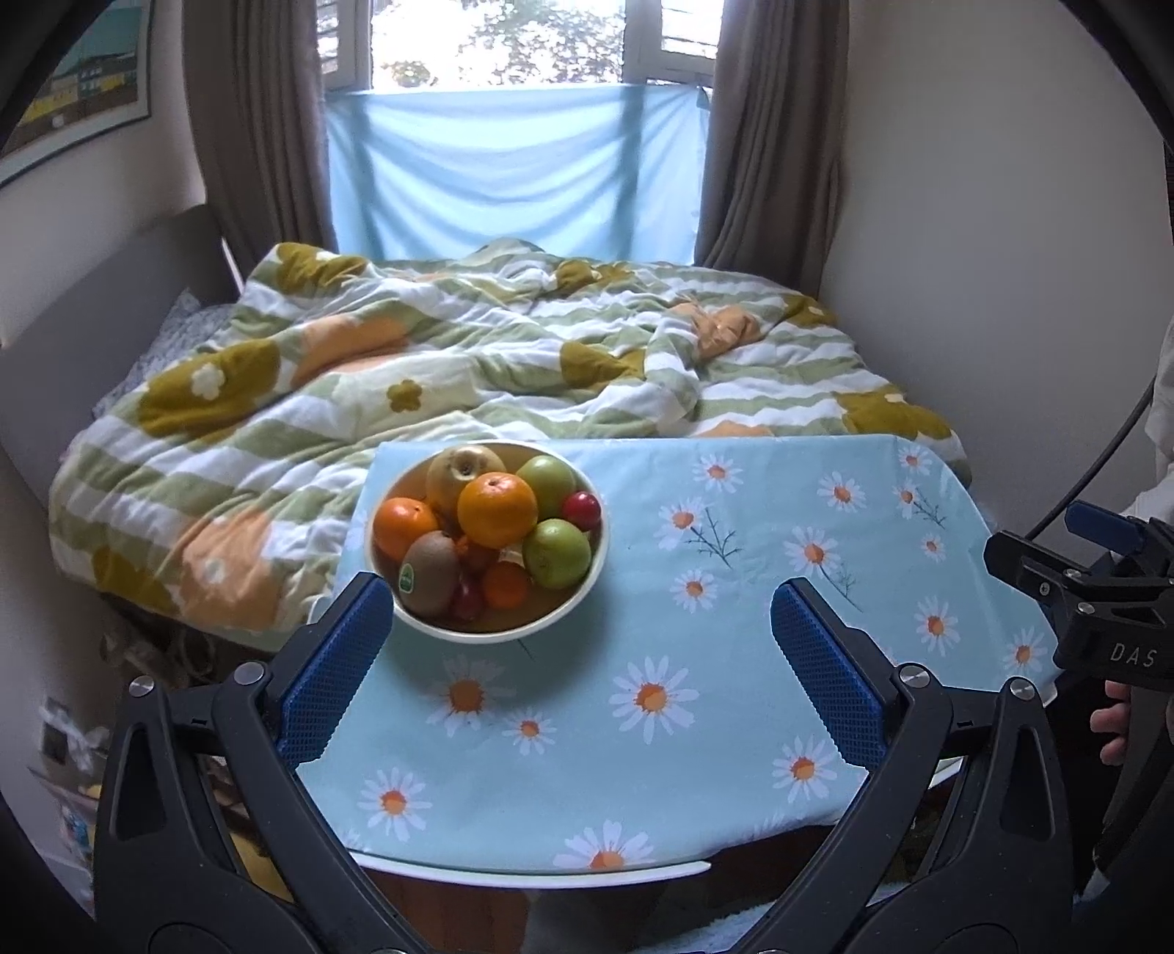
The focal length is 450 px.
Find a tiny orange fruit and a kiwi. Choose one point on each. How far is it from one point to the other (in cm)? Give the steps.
Tiny orange fruit: at (499, 505), depth ~ 30.9 cm
Kiwi: at (430, 571), depth ~ 29.2 cm
Gap across the image ~ 6.5 cm
Depth gap = 30.9 - 29.2 = 1.7 cm
Straight-line distance = sqrt(gap across the image**2 + depth gap**2) = sqrt(6.5**2 + 1.7**2) = 6.7 cm
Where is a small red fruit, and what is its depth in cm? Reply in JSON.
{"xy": [580, 508], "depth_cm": 34.7}
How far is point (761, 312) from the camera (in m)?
1.06
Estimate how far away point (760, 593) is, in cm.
34.9
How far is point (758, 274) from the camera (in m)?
1.45
